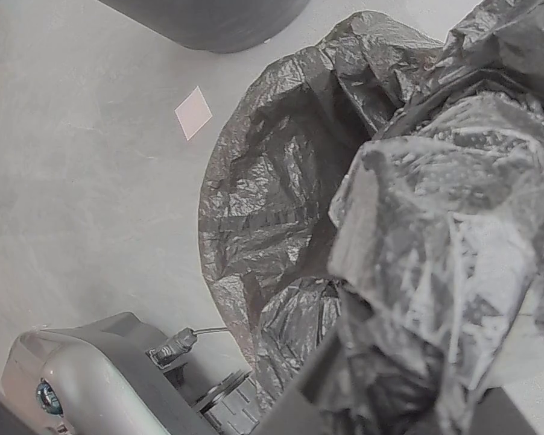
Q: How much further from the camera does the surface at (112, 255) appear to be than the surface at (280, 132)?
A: The depth offset of the surface at (112, 255) relative to the surface at (280, 132) is 46.9 cm.
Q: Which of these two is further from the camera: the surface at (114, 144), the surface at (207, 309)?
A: Looking at the surface at (114, 144) and the surface at (207, 309), the one further back is the surface at (114, 144).
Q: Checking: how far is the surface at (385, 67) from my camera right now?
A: The distance from the camera to the surface at (385, 67) is 14.0 cm.
